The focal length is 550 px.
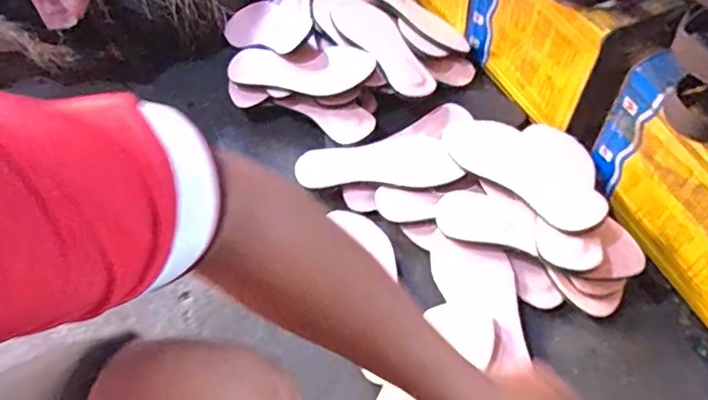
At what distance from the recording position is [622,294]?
689mm

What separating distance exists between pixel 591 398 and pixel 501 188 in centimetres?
26.7

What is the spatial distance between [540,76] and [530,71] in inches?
1.36

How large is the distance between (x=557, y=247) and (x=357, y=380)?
0.29 meters

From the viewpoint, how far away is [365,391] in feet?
2.08

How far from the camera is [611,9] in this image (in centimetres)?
67.7

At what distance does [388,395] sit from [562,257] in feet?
0.86

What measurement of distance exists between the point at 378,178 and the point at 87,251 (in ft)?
1.91

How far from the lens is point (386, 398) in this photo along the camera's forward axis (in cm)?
62.4

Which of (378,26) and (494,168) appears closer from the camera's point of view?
(494,168)

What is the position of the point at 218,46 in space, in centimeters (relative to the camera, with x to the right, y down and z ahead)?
(-24.8, -27.9, 97.6)

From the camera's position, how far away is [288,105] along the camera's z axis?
865 millimetres

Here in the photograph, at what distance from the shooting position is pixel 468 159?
775 mm

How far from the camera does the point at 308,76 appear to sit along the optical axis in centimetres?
85.5

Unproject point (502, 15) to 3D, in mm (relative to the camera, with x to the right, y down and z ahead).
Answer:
(225, -280, 840)

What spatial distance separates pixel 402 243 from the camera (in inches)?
29.80

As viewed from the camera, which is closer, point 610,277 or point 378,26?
point 610,277

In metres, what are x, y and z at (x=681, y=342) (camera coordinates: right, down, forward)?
(0.387, 0.168, 0.683)

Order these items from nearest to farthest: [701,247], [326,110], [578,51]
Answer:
[701,247] < [578,51] < [326,110]

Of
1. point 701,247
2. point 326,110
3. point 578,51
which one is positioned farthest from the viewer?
point 326,110

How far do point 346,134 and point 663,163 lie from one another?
1.386 feet

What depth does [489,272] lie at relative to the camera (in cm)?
70.3

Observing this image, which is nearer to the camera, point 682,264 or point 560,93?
point 682,264
